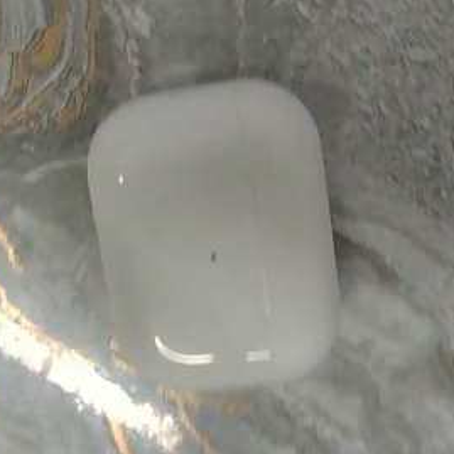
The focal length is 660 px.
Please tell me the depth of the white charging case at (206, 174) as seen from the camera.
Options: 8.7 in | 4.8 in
4.8 in
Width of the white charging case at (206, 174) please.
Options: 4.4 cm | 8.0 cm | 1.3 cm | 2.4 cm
4.4 cm
